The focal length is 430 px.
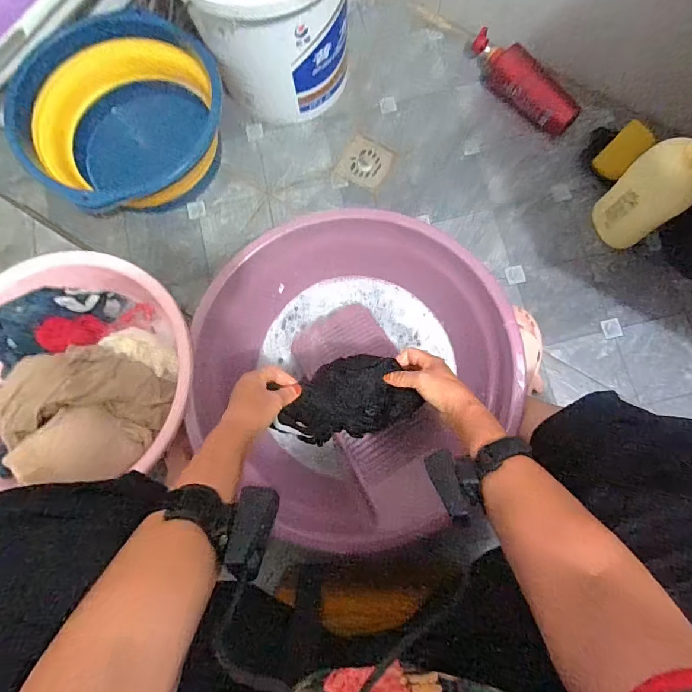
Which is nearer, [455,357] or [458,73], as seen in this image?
[455,357]

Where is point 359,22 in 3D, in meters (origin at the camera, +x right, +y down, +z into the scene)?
(0.033, -0.742, 0.928)

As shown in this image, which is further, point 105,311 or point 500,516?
point 105,311

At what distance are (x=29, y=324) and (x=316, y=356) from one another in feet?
1.446

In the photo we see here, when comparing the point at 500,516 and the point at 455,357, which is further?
the point at 455,357

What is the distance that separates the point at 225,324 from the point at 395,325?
0.290 metres

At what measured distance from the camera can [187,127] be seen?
0.953 meters

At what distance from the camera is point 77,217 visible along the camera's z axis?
88.8cm

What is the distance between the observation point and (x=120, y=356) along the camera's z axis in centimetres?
65.6

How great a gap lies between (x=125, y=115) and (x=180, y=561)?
2.989ft

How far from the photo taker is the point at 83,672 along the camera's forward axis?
271 mm

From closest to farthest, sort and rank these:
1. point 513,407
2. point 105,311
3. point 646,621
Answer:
1. point 646,621
2. point 513,407
3. point 105,311

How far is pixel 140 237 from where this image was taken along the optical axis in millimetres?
838

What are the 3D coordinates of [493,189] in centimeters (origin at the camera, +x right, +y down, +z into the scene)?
(29.5, -31.5, 81.9)

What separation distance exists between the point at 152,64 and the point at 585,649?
1.125 m

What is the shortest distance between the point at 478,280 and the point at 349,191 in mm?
366

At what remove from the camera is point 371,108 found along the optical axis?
89.2 centimetres

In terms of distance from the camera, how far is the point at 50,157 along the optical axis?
79.8 centimetres

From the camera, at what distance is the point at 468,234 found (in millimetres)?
818

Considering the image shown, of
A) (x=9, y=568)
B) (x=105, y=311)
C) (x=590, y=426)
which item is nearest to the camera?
(x=9, y=568)

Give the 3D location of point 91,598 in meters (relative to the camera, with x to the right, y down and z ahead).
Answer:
(-0.168, 0.166, 0.307)

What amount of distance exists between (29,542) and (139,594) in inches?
5.10

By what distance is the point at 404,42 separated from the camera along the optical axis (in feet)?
3.003
